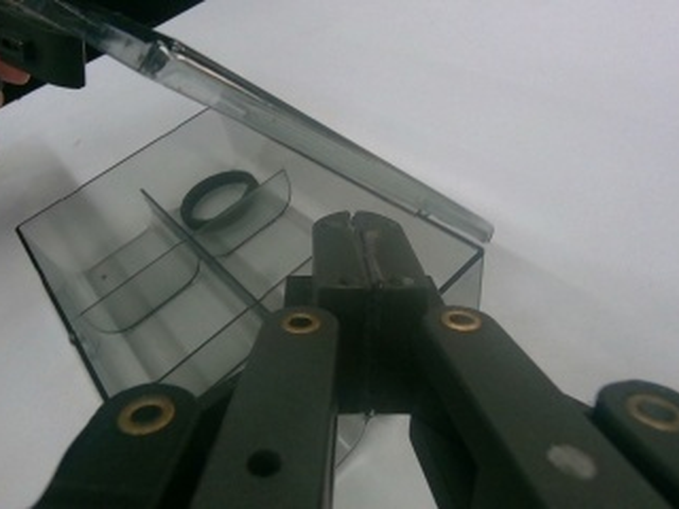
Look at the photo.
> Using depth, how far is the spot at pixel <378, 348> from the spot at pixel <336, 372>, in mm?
I get 19 mm.
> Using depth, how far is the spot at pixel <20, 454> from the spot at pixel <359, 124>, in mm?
I get 246 mm.
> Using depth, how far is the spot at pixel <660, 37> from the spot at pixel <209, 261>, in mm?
I get 301 mm.
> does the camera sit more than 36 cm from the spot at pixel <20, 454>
no
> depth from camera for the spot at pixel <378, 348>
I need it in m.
Maybe 0.083 m.
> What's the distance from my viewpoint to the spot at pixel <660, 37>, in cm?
Somewhere near 28.9 cm.
